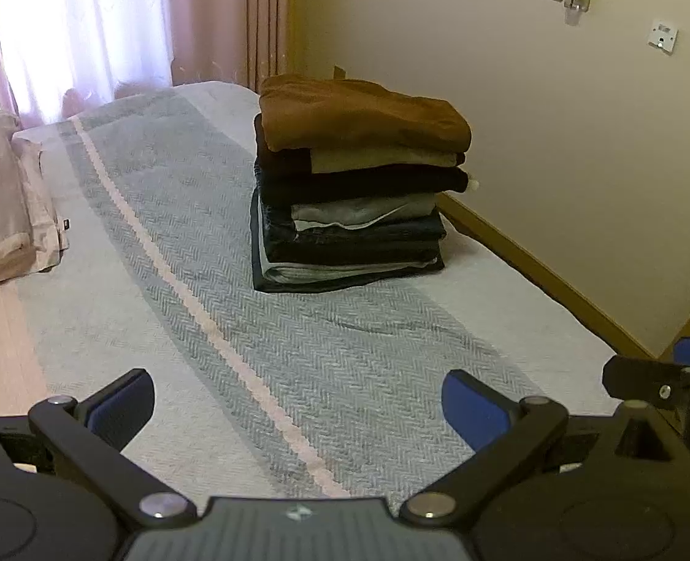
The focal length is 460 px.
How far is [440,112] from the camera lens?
2.082ft

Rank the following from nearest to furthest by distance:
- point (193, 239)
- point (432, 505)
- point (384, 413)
point (432, 505), point (384, 413), point (193, 239)

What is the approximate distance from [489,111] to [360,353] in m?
1.22

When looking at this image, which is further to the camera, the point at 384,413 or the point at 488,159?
the point at 488,159

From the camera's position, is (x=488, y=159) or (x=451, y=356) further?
(x=488, y=159)

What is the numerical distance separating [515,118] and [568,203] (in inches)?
13.79

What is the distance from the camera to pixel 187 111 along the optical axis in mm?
1183

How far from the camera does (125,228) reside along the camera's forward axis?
841mm

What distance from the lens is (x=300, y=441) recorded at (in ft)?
1.86

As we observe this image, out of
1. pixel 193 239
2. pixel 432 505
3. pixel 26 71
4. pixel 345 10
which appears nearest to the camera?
pixel 432 505

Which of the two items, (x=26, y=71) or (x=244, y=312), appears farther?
(x=26, y=71)

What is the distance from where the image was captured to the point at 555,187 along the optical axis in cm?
145.5

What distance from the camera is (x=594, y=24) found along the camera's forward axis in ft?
3.41

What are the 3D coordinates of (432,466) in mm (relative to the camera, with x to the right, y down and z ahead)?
(116, 239, 543)

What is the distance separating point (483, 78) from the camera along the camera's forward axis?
1457mm

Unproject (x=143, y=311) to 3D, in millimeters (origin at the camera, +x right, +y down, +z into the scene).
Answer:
(-340, 55, 713)

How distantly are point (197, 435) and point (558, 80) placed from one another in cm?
140.2

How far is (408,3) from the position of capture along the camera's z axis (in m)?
1.50

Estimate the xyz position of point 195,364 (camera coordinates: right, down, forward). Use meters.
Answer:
(-0.223, 0.128, 0.652)

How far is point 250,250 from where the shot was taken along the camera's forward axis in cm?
82.5

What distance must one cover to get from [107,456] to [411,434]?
55.3cm

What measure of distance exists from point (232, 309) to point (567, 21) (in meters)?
1.27

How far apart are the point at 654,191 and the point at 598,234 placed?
288 mm
